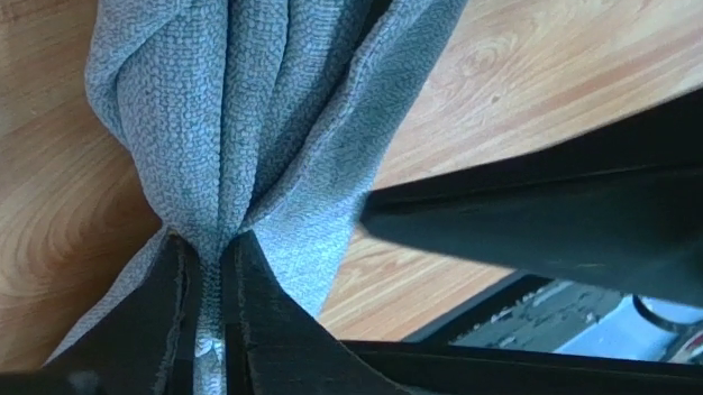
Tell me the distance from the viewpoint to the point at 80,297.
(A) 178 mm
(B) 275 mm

A

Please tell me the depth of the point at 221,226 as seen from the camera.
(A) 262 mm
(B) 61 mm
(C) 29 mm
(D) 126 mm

D

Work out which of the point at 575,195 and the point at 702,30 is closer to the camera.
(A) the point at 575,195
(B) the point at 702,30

A

